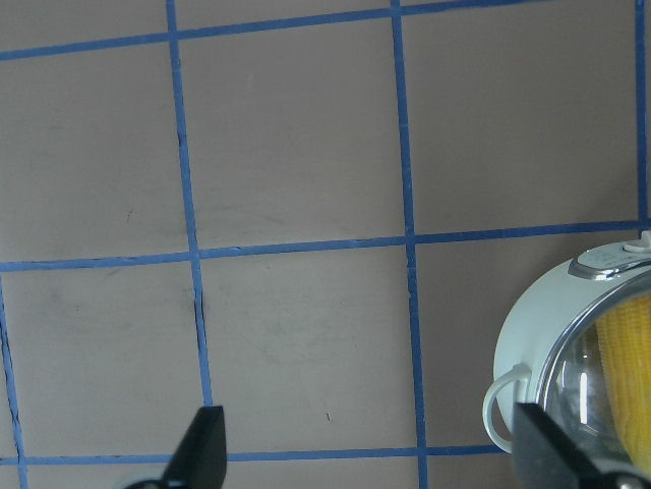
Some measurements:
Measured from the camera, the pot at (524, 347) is 416 mm away.
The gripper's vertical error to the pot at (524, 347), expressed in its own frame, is 59 mm down.
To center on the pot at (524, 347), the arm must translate right.
